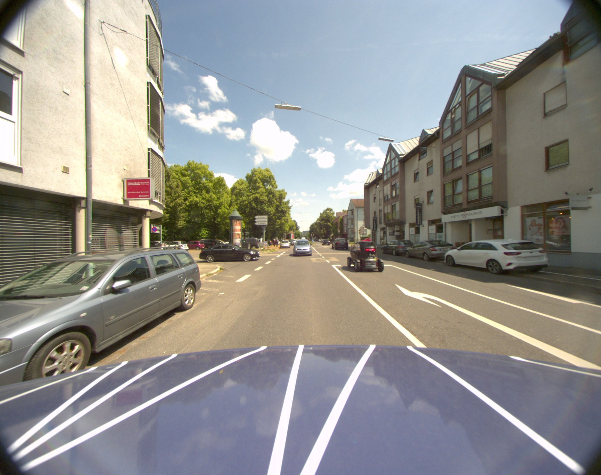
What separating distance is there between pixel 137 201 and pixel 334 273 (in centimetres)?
858

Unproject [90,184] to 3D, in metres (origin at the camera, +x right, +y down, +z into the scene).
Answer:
(-6.52, -1.69, 6.51)

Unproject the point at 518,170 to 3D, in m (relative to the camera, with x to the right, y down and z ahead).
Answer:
(12.54, -4.01, 12.19)

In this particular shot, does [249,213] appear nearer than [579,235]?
No

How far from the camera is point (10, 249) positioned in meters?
5.08

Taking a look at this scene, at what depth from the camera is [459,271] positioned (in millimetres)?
11560

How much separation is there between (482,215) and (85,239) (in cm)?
1996

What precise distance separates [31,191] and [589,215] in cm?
1962

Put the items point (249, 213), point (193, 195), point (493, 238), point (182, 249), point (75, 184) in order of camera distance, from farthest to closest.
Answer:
point (193, 195), point (249, 213), point (182, 249), point (493, 238), point (75, 184)

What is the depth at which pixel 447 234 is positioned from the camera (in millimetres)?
18015

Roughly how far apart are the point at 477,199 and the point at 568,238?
16.5 ft

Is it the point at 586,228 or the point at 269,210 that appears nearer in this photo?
the point at 586,228

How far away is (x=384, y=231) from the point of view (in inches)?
1234

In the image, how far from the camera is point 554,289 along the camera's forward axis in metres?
7.23

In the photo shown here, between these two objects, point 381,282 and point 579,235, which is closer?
point 381,282

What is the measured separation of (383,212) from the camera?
103 feet

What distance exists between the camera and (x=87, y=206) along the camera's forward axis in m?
6.34

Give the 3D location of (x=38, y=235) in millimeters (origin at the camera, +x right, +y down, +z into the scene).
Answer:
(-7100, -112, 5686)

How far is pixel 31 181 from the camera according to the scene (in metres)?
5.11

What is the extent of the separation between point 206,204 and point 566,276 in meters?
40.9

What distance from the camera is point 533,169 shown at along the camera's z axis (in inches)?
451

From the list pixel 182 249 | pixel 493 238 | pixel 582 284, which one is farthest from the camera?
pixel 182 249

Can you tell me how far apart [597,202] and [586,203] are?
0.29 metres
